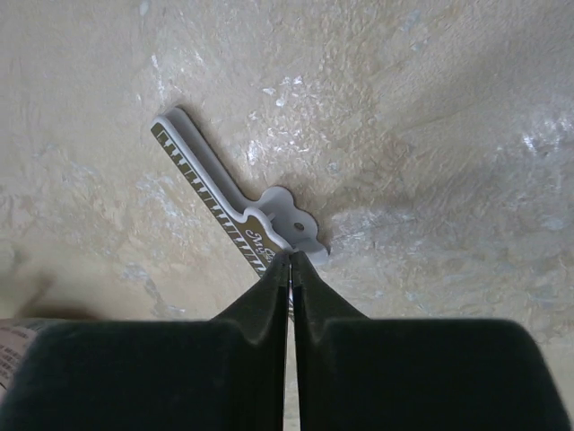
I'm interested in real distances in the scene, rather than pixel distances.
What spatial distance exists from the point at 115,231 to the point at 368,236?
16.4 cm

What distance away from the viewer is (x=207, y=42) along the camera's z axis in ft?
0.443

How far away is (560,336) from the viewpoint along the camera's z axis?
0.149 metres

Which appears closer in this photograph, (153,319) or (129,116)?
(129,116)

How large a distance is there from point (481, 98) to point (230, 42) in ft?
0.298

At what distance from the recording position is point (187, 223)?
0.196m

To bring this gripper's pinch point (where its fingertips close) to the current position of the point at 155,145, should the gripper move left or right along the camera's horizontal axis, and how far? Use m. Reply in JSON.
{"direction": "left", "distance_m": 0.067}

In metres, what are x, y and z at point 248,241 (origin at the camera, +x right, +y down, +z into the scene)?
(-0.022, 0.011, 0.177)

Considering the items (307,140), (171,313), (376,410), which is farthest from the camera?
(171,313)

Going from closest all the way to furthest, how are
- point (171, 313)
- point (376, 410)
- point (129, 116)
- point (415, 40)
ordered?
point (376, 410) < point (415, 40) < point (129, 116) < point (171, 313)

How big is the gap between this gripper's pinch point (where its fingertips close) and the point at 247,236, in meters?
0.033

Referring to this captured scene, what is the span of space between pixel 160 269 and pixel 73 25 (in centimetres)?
14.2

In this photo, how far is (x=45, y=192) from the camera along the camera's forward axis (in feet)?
0.759

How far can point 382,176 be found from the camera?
13.9cm

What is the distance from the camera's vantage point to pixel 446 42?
4.23 inches

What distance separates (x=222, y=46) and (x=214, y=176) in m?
0.055

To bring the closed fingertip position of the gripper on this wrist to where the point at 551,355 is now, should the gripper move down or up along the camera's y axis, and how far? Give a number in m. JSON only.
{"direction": "down", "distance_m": 0.045}

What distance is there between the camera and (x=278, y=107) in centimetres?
13.9

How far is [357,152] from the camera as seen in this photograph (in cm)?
13.7

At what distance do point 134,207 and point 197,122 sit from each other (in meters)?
0.080

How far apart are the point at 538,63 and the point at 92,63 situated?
17.6 centimetres

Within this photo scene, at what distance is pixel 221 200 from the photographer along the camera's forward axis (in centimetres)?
16.4

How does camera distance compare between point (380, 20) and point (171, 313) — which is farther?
point (171, 313)

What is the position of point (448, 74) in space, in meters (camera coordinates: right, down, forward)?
(0.050, -0.046, 0.112)

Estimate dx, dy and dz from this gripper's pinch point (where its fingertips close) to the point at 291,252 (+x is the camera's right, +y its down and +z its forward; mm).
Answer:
(0, -1, 9)

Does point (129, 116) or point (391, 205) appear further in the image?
point (129, 116)

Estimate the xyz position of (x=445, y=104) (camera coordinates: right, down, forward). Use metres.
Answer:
(0.051, -0.039, 0.117)
